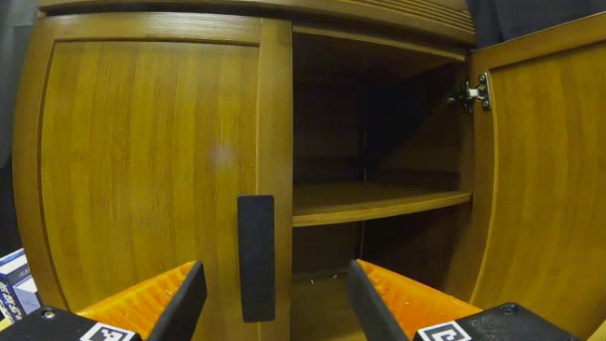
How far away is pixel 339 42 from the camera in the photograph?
0.985 feet

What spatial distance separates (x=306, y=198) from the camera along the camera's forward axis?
388 millimetres

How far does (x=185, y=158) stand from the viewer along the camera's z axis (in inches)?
9.31

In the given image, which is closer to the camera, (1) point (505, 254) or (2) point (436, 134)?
(1) point (505, 254)

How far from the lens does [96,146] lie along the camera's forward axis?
0.208 metres

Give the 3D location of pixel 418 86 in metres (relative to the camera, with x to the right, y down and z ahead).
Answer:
(0.197, -0.153, 0.455)

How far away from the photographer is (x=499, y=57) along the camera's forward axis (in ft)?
0.937

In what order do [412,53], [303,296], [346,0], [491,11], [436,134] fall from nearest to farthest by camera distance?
[346,0] → [412,53] → [436,134] → [303,296] → [491,11]

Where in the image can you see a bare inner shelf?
(376, 199)

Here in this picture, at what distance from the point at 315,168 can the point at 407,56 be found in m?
0.336

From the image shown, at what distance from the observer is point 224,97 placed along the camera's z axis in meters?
0.243

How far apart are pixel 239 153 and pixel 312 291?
0.501 metres

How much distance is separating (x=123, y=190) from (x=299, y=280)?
552mm

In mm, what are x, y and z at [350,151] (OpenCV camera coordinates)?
(102, -45, 632)

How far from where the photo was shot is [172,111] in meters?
0.229

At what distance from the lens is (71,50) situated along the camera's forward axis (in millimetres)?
188

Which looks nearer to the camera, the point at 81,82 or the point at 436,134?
the point at 81,82

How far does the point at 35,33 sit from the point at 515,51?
523mm
